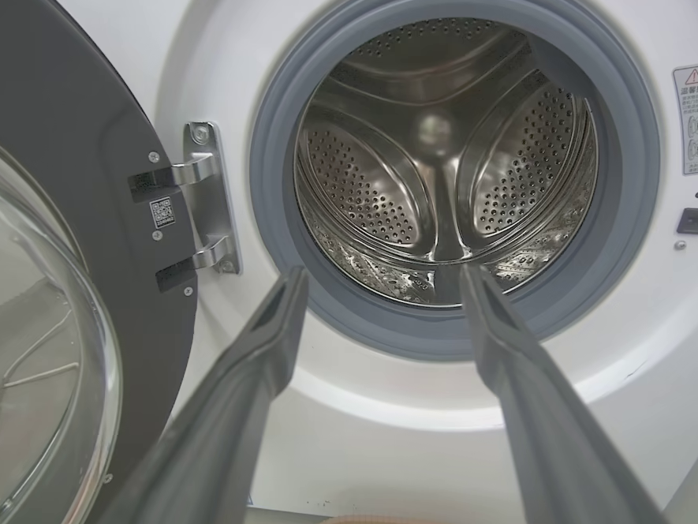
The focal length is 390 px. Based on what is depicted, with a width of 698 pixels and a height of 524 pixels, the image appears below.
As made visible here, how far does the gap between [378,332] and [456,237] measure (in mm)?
397

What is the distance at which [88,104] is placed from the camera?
24.5 centimetres

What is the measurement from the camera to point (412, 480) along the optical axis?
47.2 centimetres

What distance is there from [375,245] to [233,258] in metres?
0.422

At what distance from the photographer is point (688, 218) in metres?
0.284

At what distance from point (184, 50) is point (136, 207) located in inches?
4.84

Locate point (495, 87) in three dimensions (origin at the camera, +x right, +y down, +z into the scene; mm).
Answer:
(237, -285, 603)

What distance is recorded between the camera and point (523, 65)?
1.902ft

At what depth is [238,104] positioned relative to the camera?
1.045 feet

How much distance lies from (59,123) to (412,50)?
513 millimetres

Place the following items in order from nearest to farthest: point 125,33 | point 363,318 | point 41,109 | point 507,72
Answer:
point 41,109
point 125,33
point 363,318
point 507,72

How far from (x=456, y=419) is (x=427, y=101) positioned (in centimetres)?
48.8

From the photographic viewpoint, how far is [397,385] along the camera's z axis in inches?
16.77

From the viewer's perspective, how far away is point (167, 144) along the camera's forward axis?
333 mm

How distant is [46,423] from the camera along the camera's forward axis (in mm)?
280

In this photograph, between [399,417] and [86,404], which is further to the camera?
[399,417]

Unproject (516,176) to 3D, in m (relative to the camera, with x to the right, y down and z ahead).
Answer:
(0.300, -0.155, 0.671)

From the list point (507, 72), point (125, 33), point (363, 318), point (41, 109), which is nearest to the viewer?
point (41, 109)

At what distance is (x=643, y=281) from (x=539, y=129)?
40.2cm

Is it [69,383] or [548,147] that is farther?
[548,147]

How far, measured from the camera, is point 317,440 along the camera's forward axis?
464 millimetres

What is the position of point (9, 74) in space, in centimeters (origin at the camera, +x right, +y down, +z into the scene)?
(-17.6, -9.8, 21.1)

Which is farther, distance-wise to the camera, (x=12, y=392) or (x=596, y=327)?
(x=596, y=327)
